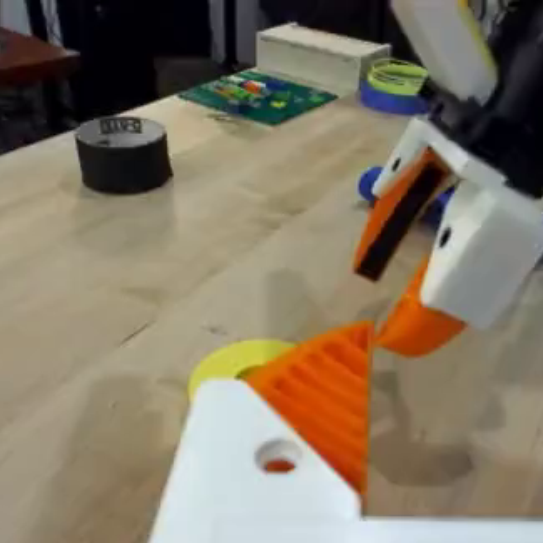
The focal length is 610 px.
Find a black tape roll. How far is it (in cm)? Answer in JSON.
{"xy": [121, 142], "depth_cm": 57.2}
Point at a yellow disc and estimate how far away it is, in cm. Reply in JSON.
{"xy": [244, 356], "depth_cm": 39.2}
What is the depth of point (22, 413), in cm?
35.6
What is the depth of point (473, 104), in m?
0.265
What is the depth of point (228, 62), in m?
2.569
